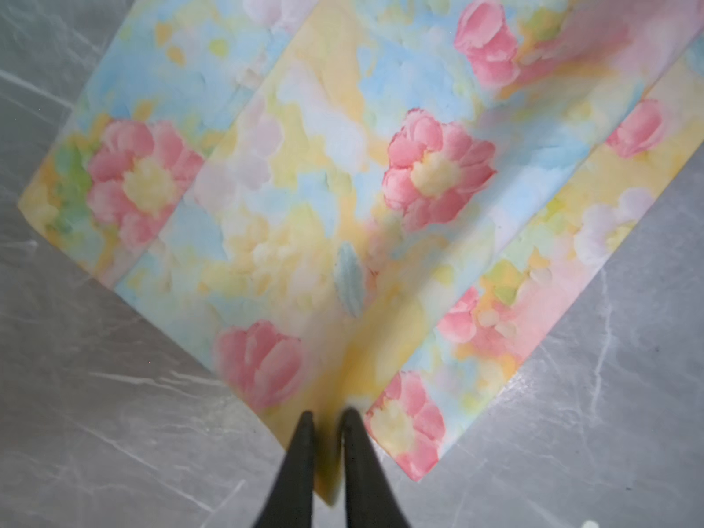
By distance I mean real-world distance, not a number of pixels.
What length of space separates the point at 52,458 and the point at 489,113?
0.26 m

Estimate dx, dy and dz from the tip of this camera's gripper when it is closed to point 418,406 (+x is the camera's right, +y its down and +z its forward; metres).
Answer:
(0.037, 0.010, 0.040)

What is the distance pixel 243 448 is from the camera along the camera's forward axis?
14.3 centimetres

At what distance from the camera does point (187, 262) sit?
13.2cm

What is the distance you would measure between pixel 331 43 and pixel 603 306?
17.2cm

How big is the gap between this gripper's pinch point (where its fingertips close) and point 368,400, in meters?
0.02

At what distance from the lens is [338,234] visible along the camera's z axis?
13.3 cm

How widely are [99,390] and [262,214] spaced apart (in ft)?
0.38

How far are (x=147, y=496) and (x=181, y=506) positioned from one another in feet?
0.06

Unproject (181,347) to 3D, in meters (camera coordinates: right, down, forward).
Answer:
(-0.082, 0.037, 0.137)

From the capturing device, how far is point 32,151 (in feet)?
0.45

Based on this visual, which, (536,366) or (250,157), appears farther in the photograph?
(536,366)

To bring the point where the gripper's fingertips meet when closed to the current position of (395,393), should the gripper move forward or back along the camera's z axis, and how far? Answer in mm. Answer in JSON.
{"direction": "forward", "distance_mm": 40}

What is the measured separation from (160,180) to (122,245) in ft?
0.11

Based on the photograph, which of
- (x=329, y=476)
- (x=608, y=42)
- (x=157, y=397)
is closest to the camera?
(x=329, y=476)

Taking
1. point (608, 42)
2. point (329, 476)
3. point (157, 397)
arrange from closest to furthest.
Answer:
point (329, 476) → point (608, 42) → point (157, 397)

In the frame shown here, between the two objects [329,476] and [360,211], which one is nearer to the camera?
[329,476]

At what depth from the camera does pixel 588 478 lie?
0.504ft

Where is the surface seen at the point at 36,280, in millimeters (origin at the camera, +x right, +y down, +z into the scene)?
(-157, 8, 136)

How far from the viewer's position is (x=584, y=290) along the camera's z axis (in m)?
0.15

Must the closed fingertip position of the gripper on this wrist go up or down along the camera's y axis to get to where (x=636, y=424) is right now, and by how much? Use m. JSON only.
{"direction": "down", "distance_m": 0.023}

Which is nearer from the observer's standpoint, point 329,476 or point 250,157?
point 329,476

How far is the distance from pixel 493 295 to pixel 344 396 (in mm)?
82

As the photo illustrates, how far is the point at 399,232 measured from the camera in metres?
0.13

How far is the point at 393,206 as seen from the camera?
134 mm

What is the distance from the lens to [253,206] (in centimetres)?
13.0

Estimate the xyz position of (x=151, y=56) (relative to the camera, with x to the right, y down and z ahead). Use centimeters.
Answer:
(-8.9, -8.6, 12.4)
